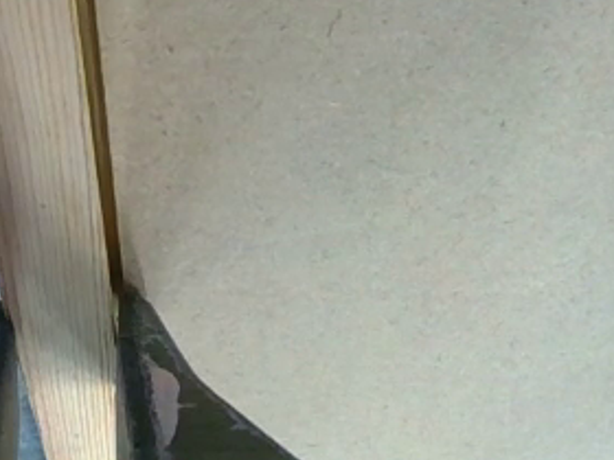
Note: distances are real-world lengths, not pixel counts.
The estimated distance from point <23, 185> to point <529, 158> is 3 in.
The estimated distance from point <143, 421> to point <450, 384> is 4 in.
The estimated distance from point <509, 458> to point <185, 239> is 4 in.
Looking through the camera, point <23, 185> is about 5 in away.
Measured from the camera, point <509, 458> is 9 in away.
